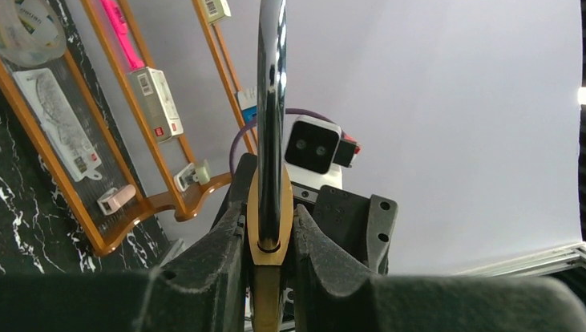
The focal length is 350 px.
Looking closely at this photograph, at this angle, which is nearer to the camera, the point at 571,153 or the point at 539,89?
the point at 539,89

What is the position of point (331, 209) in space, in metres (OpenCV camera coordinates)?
(0.029, 0.033, 0.267)

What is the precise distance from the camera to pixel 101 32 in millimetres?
459

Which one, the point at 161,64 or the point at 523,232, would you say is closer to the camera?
the point at 161,64

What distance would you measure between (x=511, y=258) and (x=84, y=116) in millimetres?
1005

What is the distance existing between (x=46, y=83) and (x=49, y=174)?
0.143 meters

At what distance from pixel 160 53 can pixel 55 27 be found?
0.789 feet

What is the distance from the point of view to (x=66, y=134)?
1.732 feet

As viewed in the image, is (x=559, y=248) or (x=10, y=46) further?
(x=559, y=248)

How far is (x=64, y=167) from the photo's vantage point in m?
0.510

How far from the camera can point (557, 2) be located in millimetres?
684

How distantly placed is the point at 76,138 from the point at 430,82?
0.681 metres

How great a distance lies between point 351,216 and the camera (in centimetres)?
26.5

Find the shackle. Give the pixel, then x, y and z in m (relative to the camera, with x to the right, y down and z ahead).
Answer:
[272, 91], at (-0.006, -0.020, 0.092)

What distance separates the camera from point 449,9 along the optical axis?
691mm

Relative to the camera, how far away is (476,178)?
806 millimetres

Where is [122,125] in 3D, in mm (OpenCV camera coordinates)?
(-380, -90, 749)

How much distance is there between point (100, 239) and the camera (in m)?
0.537
